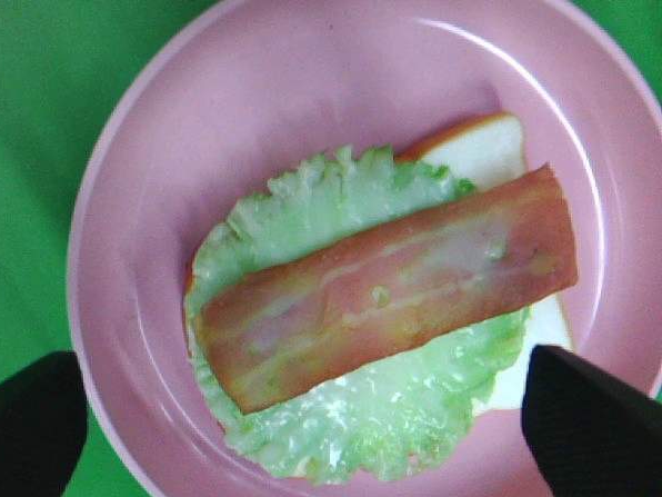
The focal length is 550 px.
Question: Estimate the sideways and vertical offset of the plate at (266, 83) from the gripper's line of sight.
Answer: It needs 1.1 centimetres left and 5.7 centimetres up.

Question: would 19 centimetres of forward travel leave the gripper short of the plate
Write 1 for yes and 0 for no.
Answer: 0

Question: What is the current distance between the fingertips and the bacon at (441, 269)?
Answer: It's 7.0 centimetres.

